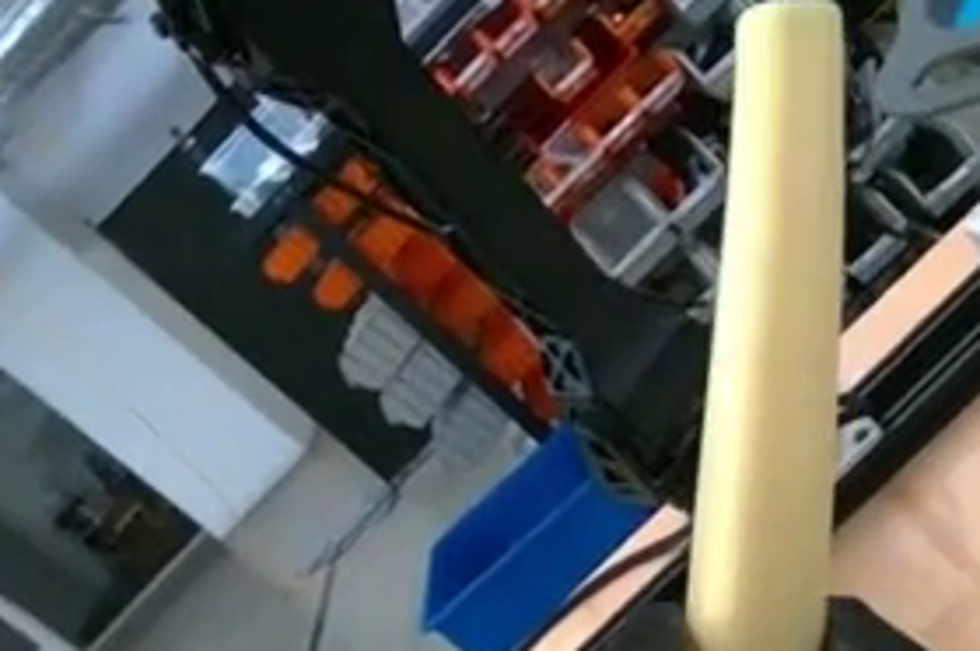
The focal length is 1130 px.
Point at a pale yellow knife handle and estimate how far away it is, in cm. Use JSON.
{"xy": [771, 393], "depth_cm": 10.1}
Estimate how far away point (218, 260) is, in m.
4.169
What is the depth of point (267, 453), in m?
4.895
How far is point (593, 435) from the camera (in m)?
0.571
